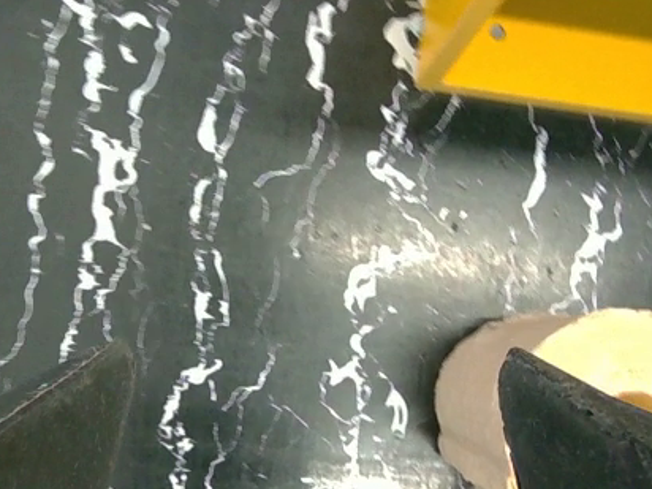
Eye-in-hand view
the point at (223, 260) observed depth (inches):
13.9
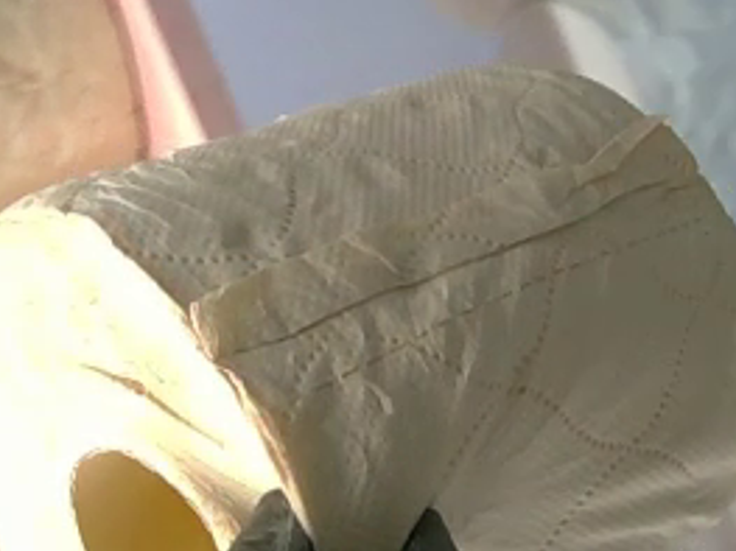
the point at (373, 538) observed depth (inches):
5.0
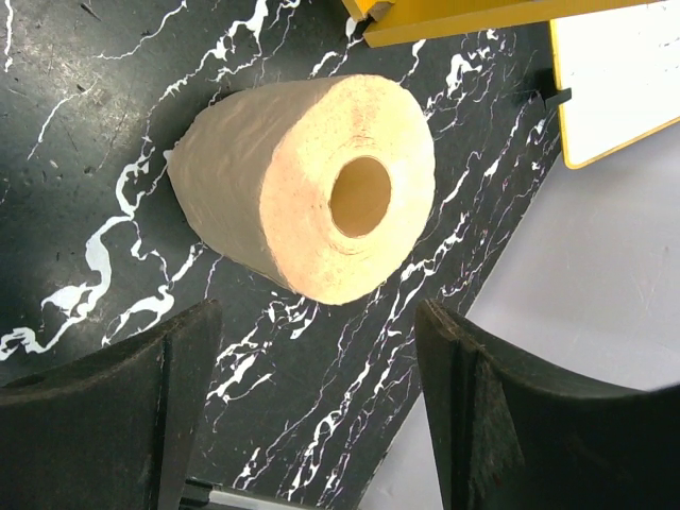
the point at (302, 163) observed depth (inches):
7.0
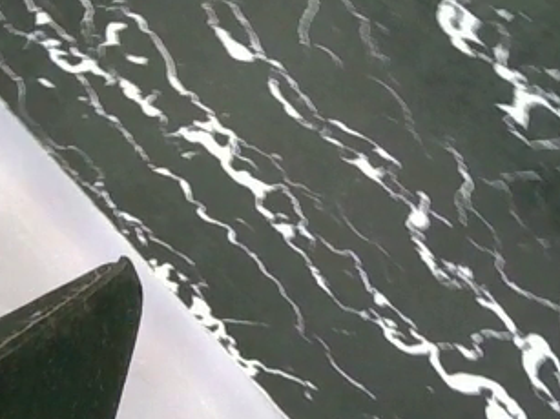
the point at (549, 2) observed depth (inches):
12.9
